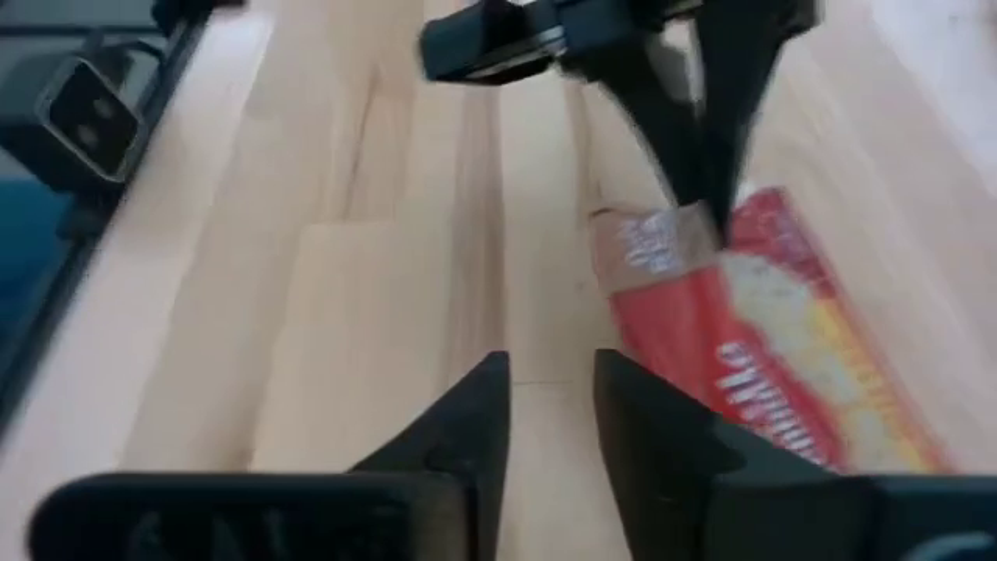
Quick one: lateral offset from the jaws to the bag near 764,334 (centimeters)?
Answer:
Roughly 7.1 cm to the right.
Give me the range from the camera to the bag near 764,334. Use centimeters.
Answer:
Depth: 15.7 cm.
